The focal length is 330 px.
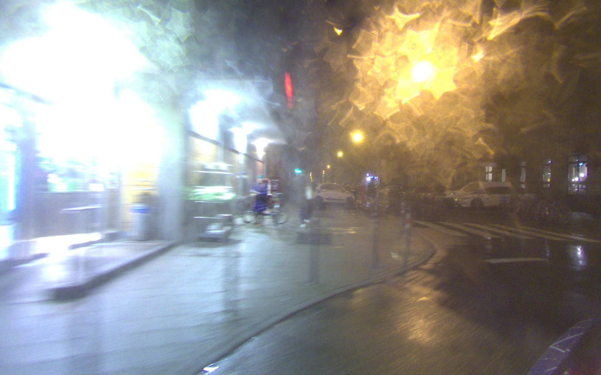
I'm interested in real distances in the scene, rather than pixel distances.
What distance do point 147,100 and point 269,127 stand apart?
7.20 m

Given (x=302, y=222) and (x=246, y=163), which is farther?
(x=246, y=163)

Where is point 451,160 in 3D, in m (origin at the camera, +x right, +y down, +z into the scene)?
(18.61, -3.27, 41.79)

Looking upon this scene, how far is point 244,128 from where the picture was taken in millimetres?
12891

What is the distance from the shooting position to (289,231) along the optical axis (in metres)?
10.1

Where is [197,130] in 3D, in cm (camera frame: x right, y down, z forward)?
(-246, -130, 789)

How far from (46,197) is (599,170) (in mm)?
26923

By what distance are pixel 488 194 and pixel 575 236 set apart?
37.1 feet

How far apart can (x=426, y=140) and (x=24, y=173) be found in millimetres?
52282

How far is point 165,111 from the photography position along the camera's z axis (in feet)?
22.3

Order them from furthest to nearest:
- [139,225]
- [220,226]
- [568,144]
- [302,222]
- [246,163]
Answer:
[568,144] → [246,163] → [302,222] → [220,226] → [139,225]

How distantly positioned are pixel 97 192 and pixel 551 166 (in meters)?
28.6

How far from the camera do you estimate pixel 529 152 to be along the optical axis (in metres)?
27.0

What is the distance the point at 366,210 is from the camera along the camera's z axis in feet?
60.1

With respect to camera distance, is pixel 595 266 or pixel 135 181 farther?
pixel 595 266

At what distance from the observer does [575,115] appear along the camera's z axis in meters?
22.5

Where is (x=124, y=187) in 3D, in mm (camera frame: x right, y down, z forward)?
(-3567, 8, 6658)

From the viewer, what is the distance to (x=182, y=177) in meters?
6.98

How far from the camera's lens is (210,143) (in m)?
8.98

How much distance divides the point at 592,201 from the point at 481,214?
308 inches

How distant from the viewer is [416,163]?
183ft

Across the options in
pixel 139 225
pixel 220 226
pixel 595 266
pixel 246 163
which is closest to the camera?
pixel 139 225

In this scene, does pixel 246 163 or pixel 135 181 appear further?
pixel 246 163
